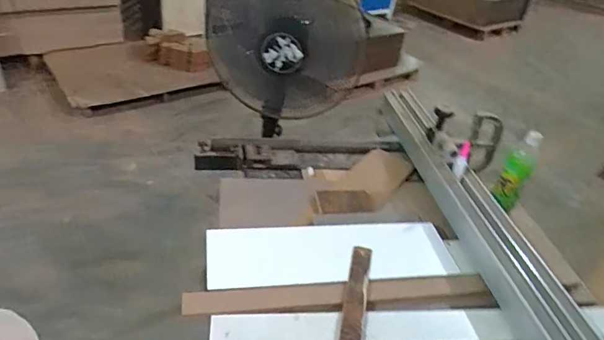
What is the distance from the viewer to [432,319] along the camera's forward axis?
0.78 metres

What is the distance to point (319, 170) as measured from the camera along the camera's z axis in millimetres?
1113

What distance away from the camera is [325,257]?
84.5 cm

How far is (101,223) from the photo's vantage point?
2054mm

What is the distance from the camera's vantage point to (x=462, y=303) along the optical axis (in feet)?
2.69

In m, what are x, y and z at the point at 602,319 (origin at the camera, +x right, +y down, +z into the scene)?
(0.558, 0.277, 0.815)

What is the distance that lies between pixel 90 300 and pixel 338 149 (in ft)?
3.82

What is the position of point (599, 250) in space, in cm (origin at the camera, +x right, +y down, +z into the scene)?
(141.4, 38.2, 208.6)

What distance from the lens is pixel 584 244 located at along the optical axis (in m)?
2.14

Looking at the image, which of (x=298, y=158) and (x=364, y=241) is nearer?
(x=364, y=241)

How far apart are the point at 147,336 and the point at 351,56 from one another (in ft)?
4.70

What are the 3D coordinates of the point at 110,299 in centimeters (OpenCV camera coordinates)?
(-73.2, 49.5, 167.9)

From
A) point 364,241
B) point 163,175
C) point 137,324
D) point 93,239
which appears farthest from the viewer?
point 163,175

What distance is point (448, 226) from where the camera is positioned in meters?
0.96

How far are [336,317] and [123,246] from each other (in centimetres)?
154.7

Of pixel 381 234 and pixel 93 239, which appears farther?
pixel 93 239

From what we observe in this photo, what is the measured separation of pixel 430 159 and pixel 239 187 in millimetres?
465

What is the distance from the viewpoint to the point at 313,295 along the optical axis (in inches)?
31.08

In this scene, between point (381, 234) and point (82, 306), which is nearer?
point (381, 234)

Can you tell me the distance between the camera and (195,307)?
2.407 ft

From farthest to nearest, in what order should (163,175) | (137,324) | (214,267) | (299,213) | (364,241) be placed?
(163,175) > (137,324) > (299,213) > (364,241) > (214,267)

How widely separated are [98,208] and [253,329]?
1.63m

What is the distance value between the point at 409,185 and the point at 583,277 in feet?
4.37
